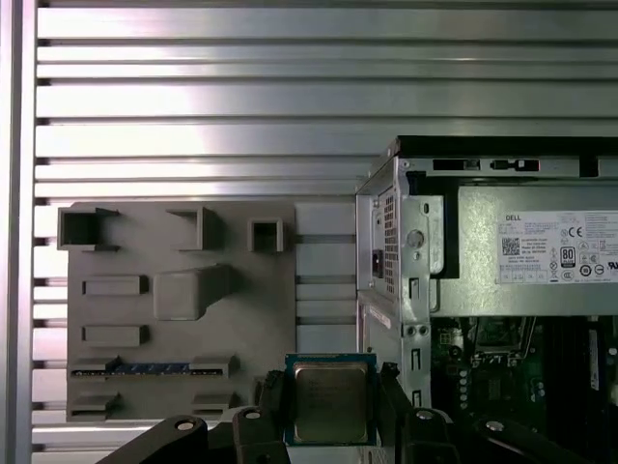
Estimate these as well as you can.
[request] Of the cpu @ <331, 402> and the spot at pixel <322, 17>, which one is farther from the camera?
[reply] spot at pixel <322, 17>
[request] Guess how far the spot at pixel <244, 268> is from the lens. In m, please. Just the number.
[reply] 0.369
[request] Please report the distance between the lens and the spot at pixel <135, 29>. In m, please. Just the number.
[reply] 0.382
[request] What's the distance to the spot at pixel <118, 369> from the camera position in m? Just the number.
[reply] 0.349
[request] depth from camera for the spot at pixel <312, 426>
In m, please. Just the number.
[reply] 0.151
